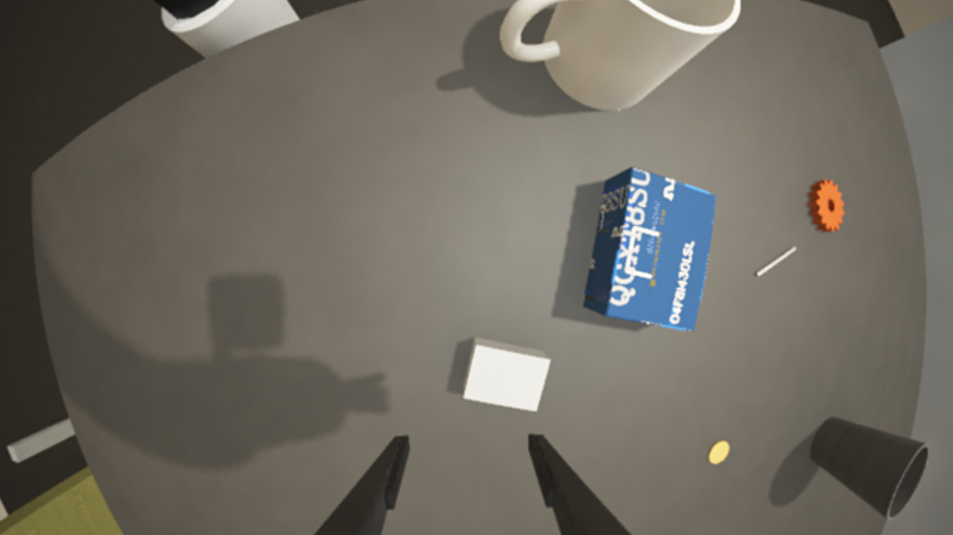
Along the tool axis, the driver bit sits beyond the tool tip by 130 mm.
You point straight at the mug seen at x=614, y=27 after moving 64 mm to the right and 151 mm up.
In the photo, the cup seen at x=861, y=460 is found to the right of the gripper.
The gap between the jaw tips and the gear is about 329 mm.
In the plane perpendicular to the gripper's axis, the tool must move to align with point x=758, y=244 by 212 mm to the right and 57 mm up.
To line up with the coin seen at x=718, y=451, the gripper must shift right.
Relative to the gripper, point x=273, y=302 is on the left.
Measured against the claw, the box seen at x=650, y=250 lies right.
